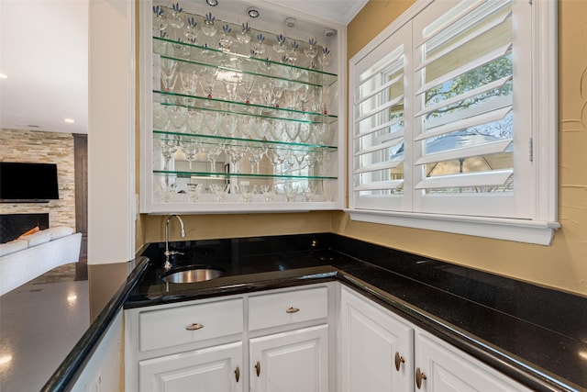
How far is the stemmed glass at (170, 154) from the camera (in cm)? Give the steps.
Opposite edges: (168, 135), (168, 169)
Actual size: about 20.4 cm
Apparent size = 169 - 135 = 34 px
Focal length: about 280 px
Depth = focal length * actual size / apparent size = 280 * 20.4 / 34 = 168.0 cm
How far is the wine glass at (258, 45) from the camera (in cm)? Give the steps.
Opposite edges: (259, 33), (258, 55)
Actual size: about 15.4 cm
Apparent size = sqrt((259 - 258)^2 + (55 - 33)^2) = 22 px
Depth = focal length * actual size / apparent size = 280 * 15.4 / 22 = 196.0 cm
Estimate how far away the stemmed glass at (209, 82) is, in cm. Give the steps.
Opposite edges: (208, 66), (208, 97)
Actual size: about 19.7 cm
Apparent size = 97 - 66 = 31 px
Depth = focal length * actual size / apparent size = 280 * 19.7 / 31 = 177.9 cm
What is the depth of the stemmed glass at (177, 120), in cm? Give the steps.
Opposite edges: (177, 105), (177, 131)
Actual size: about 15.3 cm
Apparent size = 131 - 105 = 26 px
Depth = focal length * actual size / apparent size = 280 * 15.3 / 26 = 164.8 cm
